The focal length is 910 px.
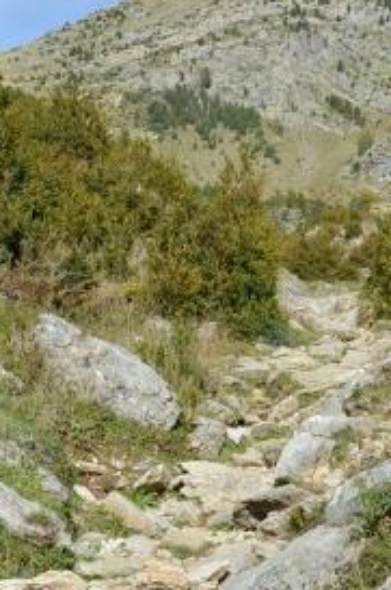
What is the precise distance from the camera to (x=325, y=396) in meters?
14.2

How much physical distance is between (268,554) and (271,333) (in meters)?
11.5

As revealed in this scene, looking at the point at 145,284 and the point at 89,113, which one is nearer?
the point at 145,284

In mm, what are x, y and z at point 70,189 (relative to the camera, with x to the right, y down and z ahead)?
(-2558, -2162, 19122)

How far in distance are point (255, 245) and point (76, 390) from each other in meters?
7.87

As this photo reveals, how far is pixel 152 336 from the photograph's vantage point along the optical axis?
1547 centimetres

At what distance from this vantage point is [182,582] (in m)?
7.91

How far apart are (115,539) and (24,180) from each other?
32.5 ft

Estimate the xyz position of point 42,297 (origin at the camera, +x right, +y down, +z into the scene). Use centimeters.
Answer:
(-248, 5, 1504)

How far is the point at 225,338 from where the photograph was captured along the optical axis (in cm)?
1801

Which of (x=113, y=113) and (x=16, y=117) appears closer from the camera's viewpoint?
(x=16, y=117)

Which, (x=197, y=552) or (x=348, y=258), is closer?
(x=197, y=552)

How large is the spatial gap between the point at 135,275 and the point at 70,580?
1057 centimetres

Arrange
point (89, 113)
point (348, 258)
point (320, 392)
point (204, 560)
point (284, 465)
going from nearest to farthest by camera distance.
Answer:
point (204, 560) < point (284, 465) < point (320, 392) < point (89, 113) < point (348, 258)

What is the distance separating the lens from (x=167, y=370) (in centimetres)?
1439

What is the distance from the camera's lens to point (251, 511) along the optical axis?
30.5 ft

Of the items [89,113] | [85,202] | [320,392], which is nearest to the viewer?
[320,392]

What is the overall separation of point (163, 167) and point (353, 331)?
20.3 ft

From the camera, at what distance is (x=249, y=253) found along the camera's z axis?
62.9 ft

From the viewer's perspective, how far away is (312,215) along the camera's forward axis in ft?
192

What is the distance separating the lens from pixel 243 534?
359 inches

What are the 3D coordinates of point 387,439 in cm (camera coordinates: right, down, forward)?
(213, 160, 990)

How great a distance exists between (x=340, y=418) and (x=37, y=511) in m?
3.86
